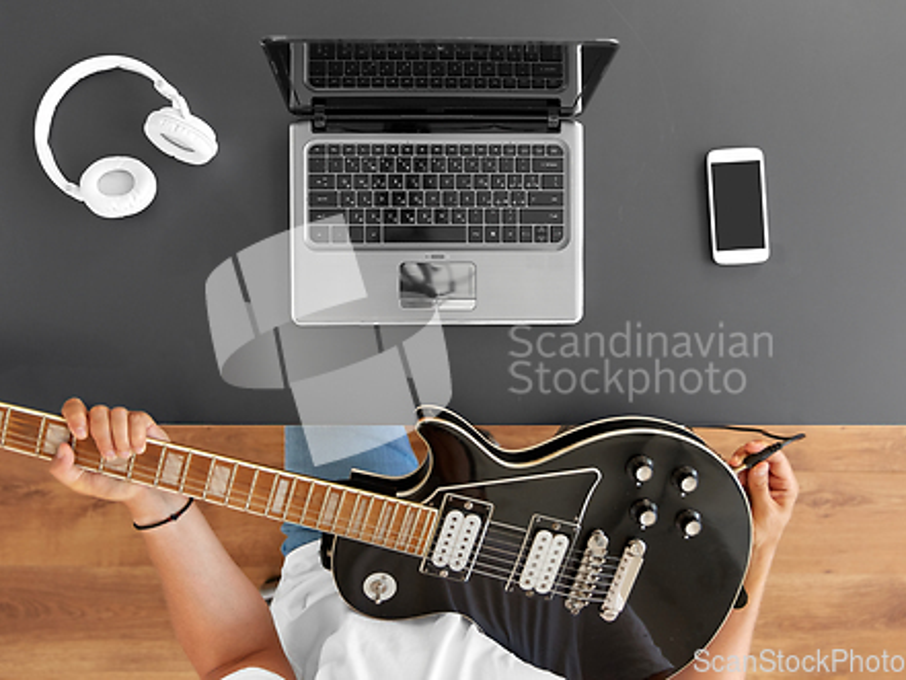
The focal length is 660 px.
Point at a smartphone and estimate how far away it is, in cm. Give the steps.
Location: (738, 206)
Opposite edges: (734, 148), (742, 263)
Apparent span = sqrt((742 - 734)^2 + (263 - 148)^2) = 115 px
Actual span ≈ 13.3 cm
Depth = focal length * actual span / apparent span = 660 * 13.3 / 115 = 76.3 cm
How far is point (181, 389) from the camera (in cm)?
76.6
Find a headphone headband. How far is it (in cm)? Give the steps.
Location: (74, 79)
Opposite edges: (35, 148), (146, 64)
Apparent span = sqrt((146 - 35)^2 + (148 - 64)^2) = 139 px
Actual span ≈ 15.4 cm
Depth = focal length * actual span / apparent span = 660 * 15.4 / 139 = 73.1 cm
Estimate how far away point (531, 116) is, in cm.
75.1
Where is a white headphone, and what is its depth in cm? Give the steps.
Location: (122, 171)
Opposite edges: (35, 148), (216, 136)
Apparent span = sqrt((216 - 35)^2 + (148 - 136)^2) = 181 px
Actual span ≈ 19.8 cm
Depth = focal length * actual span / apparent span = 660 * 19.8 / 181 = 72.2 cm
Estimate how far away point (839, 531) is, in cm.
103.2
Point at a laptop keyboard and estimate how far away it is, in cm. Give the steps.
Location: (436, 194)
Opposite edges: (307, 194), (565, 196)
Apparent span = sqrt((565 - 307)^2 + (196 - 194)^2) = 258 px
Actual span ≈ 29.3 cm
Depth = focal length * actual span / apparent span = 660 * 29.3 / 258 = 75.0 cm
